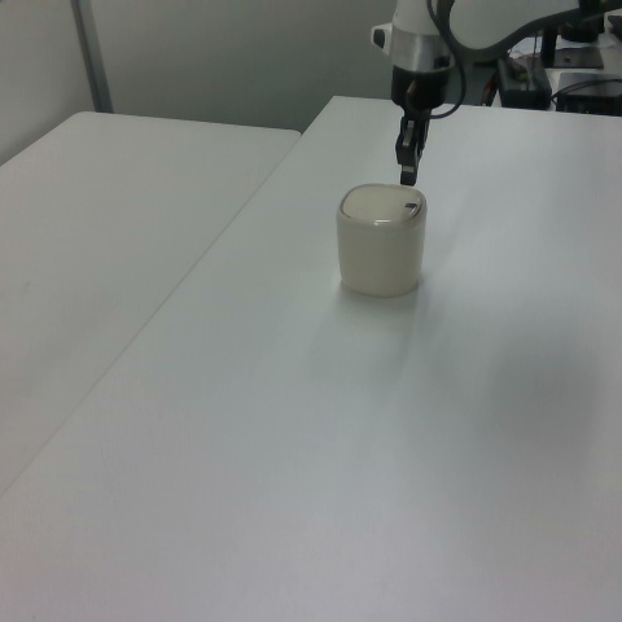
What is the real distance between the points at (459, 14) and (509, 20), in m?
0.054
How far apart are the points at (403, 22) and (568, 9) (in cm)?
21.9
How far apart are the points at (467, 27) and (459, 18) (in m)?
0.013
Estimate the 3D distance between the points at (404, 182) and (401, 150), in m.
0.082
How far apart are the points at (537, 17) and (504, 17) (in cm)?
3.4
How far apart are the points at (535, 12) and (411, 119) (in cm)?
24.6
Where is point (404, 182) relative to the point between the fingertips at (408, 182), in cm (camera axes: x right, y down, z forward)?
-0.8, 0.2, -1.3
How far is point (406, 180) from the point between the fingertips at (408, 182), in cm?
1.7
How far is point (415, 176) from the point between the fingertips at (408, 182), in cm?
1.9
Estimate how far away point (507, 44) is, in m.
0.878
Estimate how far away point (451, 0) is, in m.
0.871
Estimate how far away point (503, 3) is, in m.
0.847
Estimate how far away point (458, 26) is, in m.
0.874
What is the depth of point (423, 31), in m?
0.982
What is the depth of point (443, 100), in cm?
106.1
